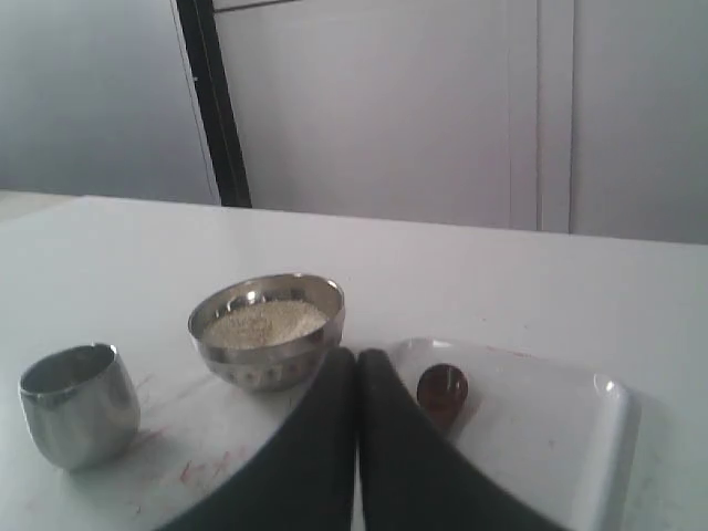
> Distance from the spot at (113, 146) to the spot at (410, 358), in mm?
about 1522 millimeters
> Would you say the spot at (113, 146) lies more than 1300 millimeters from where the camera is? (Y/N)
Y
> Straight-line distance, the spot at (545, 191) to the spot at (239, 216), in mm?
about 643 millimeters
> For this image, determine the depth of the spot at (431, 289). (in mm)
about 638 millimeters
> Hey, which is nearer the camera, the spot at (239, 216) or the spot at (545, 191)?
the spot at (239, 216)
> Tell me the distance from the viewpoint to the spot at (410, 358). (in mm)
about 505 millimeters
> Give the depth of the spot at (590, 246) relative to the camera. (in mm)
about 703 millimeters
